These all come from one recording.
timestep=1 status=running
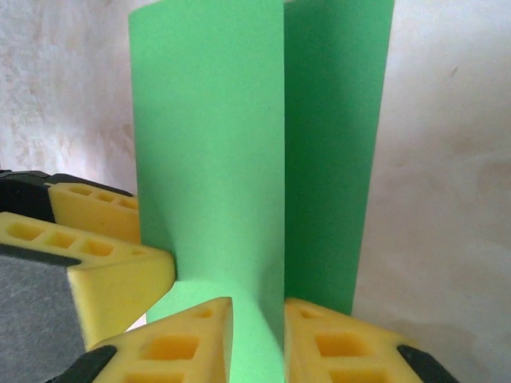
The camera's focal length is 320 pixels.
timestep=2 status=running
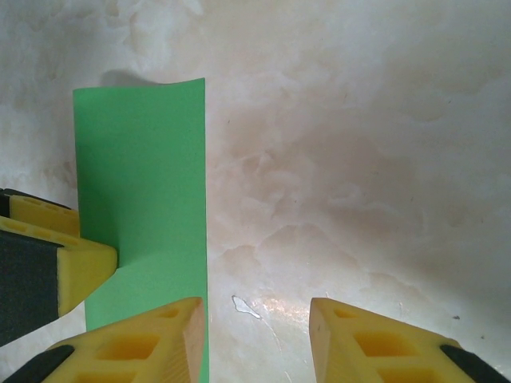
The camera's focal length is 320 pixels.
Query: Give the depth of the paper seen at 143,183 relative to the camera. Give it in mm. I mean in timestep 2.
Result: 177
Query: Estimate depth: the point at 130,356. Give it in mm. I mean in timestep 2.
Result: 73
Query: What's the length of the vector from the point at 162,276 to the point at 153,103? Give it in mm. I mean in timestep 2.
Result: 96
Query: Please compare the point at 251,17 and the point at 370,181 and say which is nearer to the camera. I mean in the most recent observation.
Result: point at 370,181
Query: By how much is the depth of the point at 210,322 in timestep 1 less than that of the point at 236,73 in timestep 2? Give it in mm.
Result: 67
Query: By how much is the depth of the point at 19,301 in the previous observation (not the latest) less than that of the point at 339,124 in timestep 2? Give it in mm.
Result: 23
